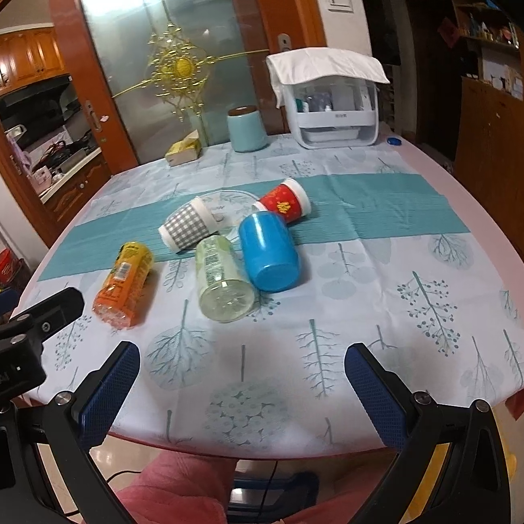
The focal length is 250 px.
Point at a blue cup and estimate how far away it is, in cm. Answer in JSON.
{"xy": [273, 268], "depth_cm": 29.5}
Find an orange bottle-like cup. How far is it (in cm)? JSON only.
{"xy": [116, 301], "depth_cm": 30.6}
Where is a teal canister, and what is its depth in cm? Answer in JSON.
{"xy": [248, 135], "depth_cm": 66.3}
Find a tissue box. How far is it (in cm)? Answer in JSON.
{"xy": [188, 150], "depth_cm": 73.2}
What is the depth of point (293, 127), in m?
0.627
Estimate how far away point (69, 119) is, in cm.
169.4
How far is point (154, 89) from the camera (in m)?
0.694
